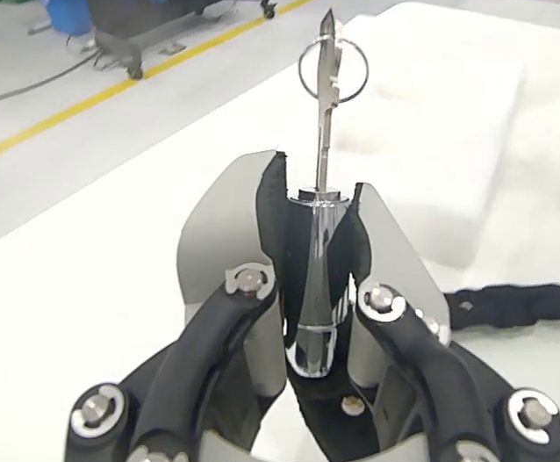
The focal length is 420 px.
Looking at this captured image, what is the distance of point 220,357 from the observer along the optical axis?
0.285 feet

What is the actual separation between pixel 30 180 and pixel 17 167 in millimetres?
133

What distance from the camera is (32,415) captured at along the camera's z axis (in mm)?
238

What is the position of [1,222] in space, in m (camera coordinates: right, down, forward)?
(-0.875, -0.027, 1.371)

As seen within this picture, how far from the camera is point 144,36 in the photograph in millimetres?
2450

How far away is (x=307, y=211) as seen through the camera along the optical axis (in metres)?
0.122

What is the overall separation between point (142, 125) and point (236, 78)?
494mm

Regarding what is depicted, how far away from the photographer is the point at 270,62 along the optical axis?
2.002 meters

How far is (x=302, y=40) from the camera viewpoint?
2.150 metres

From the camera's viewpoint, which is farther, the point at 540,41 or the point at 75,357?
the point at 540,41

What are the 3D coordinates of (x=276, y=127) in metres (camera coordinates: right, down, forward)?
(-0.003, -0.102, 0.411)

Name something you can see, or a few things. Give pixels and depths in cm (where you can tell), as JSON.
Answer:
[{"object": "chrome lock cylinder", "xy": [315, 303], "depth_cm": 12.0}, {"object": "key", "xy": [326, 93]}]

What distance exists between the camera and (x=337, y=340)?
120 mm

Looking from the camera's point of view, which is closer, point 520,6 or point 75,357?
point 75,357

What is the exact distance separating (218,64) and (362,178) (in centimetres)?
196.4

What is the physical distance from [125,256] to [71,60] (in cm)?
250.2

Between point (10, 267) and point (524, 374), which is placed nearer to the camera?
point (524, 374)

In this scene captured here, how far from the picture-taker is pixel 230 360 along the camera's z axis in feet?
0.295
